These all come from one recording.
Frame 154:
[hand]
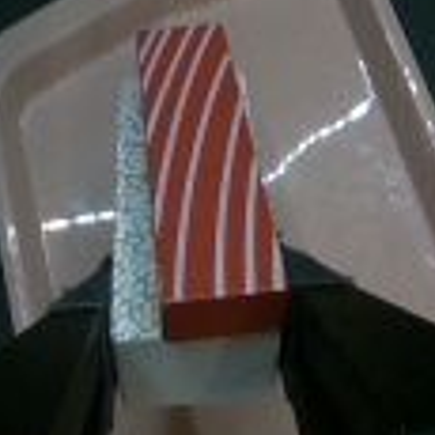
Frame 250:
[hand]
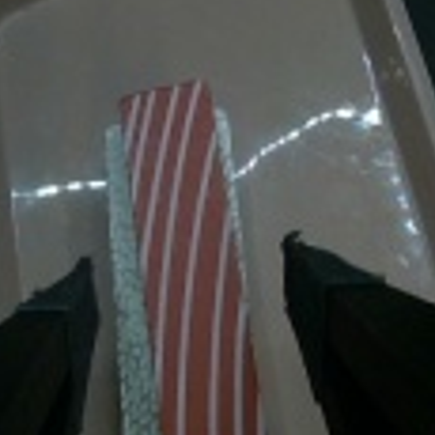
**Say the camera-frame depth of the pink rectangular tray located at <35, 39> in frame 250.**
20.5 cm

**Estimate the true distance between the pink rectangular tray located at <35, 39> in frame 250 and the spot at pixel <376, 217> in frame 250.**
12.5 cm

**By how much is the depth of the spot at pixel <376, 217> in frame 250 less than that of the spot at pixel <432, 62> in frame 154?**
3.1 cm

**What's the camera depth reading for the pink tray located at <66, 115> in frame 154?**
22.0 cm

